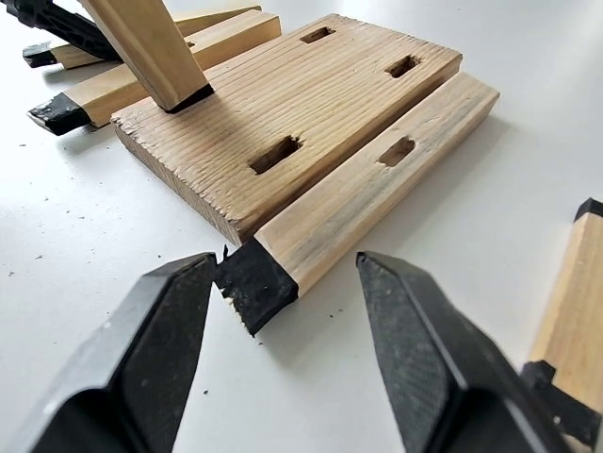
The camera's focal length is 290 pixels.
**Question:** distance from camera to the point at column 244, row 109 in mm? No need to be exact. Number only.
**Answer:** 185

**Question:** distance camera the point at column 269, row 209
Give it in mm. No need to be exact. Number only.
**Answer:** 143

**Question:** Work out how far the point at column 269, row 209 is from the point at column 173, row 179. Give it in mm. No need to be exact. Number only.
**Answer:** 62

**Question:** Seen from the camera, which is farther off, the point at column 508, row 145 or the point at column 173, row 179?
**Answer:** point at column 508, row 145

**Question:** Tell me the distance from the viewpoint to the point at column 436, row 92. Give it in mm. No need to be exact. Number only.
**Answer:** 190

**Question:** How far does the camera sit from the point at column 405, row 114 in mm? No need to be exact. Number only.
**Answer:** 176

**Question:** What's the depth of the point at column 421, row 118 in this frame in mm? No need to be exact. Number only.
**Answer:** 175

